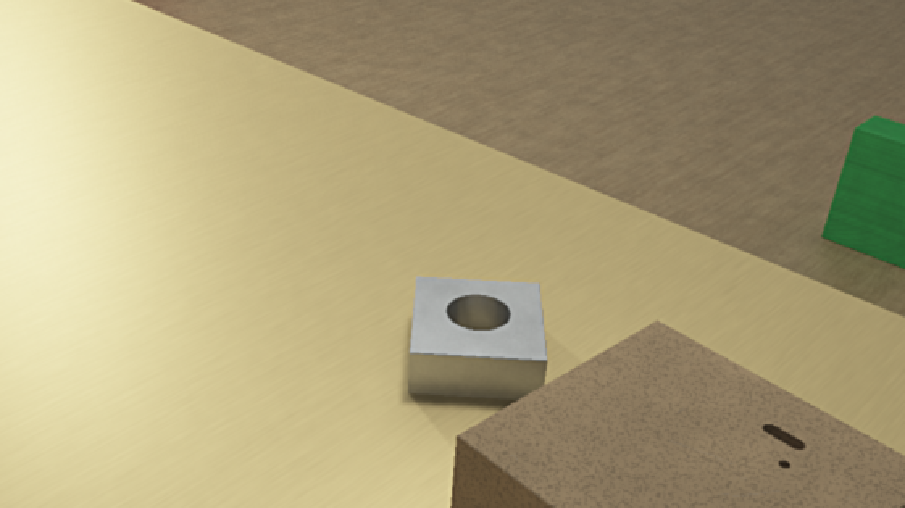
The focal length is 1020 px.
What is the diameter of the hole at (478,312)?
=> 3.4 cm
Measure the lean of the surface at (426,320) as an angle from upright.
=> 90°
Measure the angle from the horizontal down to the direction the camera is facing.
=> 31°
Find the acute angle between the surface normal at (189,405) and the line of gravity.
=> 0°
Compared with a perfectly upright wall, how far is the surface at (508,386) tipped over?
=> 0°
